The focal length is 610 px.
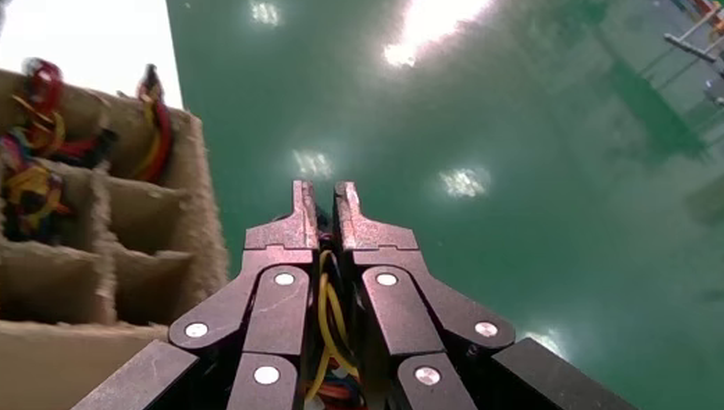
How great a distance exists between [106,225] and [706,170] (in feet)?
16.99

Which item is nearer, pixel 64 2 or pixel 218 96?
pixel 64 2

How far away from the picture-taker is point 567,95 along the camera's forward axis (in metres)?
4.18

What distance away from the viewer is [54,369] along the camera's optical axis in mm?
457

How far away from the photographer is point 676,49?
258.63 inches

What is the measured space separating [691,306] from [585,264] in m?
0.82

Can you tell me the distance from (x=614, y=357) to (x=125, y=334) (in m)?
2.70

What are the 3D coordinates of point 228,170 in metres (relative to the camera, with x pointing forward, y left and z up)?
(2.037, 0.460, 0.119)

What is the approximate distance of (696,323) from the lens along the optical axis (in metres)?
3.40

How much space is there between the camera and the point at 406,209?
2.50 m

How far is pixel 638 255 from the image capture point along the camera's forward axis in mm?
3462

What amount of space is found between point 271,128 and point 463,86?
4.814 feet

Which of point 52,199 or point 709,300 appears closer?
point 52,199

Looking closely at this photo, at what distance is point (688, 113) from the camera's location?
18.045 ft

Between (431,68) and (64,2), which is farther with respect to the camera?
(431,68)

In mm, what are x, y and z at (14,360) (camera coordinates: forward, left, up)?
(432, 264, -119)

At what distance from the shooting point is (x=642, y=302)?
3197mm

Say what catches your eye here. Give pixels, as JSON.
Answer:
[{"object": "wires", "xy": [327, 330]}]
